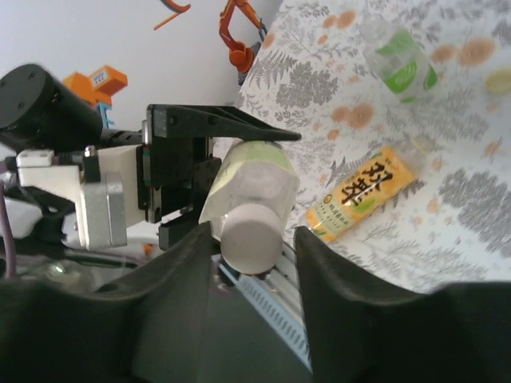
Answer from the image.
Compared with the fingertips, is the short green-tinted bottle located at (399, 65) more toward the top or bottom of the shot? top
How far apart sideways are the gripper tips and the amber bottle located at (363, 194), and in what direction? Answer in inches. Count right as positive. 5.7
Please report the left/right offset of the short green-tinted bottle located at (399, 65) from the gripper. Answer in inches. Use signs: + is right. 7.0
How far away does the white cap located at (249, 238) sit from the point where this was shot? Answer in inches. 5.6
